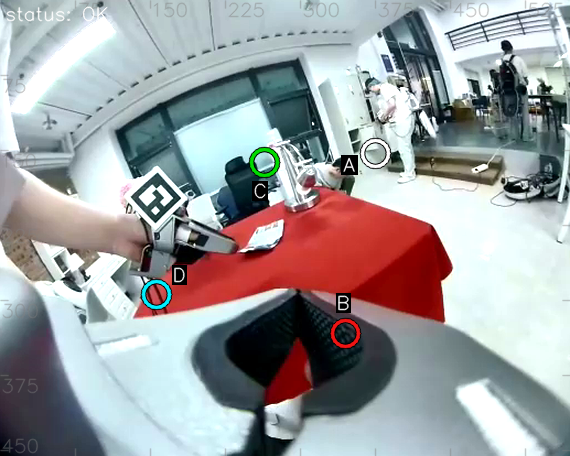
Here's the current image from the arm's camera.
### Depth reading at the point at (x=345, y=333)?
Depth: 0.056 m.

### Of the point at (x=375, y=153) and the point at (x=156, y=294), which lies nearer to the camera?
the point at (x=156, y=294)

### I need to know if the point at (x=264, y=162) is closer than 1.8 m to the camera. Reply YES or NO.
NO

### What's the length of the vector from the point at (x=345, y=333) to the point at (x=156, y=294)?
Just about 0.644 m.

